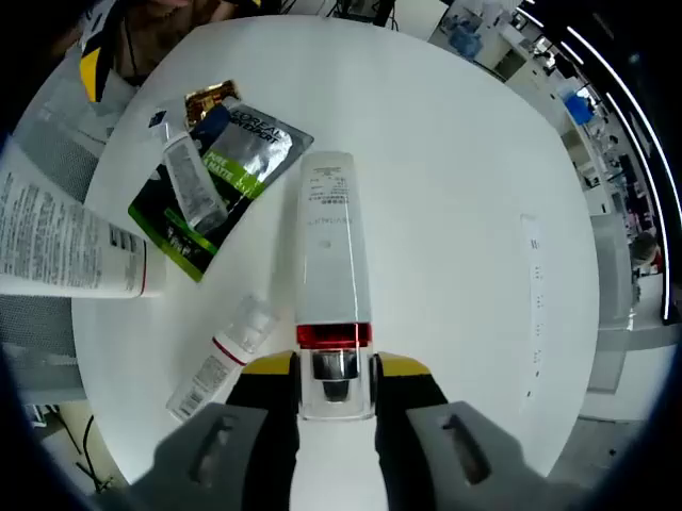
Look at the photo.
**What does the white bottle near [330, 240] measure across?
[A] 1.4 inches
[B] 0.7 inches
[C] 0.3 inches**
A

